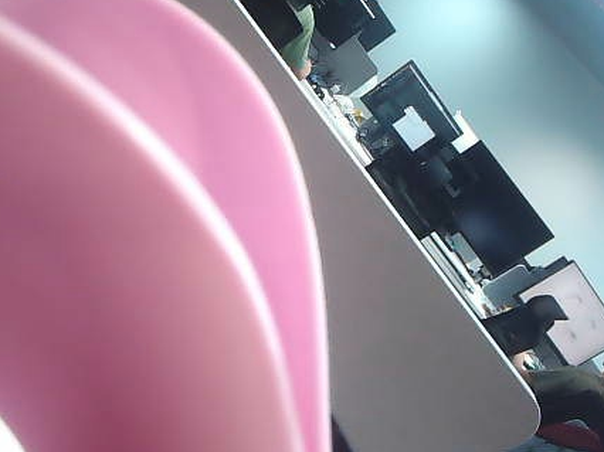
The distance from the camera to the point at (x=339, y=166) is 22.9 in.
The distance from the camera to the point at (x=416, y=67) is 130.3 in.
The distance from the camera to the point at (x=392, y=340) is 25.4 in.
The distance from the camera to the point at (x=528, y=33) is 182.1 in.
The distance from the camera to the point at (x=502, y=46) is 183.5 in.
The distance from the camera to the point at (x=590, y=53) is 177.5 in.
